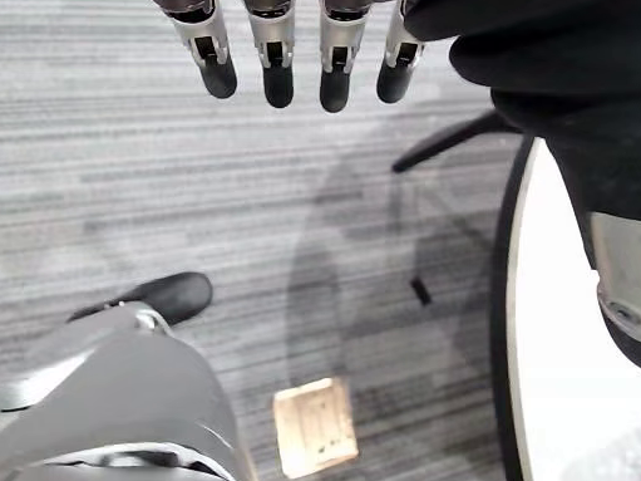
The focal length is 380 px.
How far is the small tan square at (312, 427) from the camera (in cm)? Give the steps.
Actual size ≈ 10.8 cm
Opposite edges: (277, 433), (351, 421)
Size in the image = √((351 - 277)² + (433 - 421)²) = 75 px
Distance = focal length · actual size / size in the image = 380 · 10.8 / 75 = 54.7 cm
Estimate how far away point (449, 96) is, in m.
0.69
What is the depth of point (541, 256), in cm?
24.6
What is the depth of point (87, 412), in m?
0.13
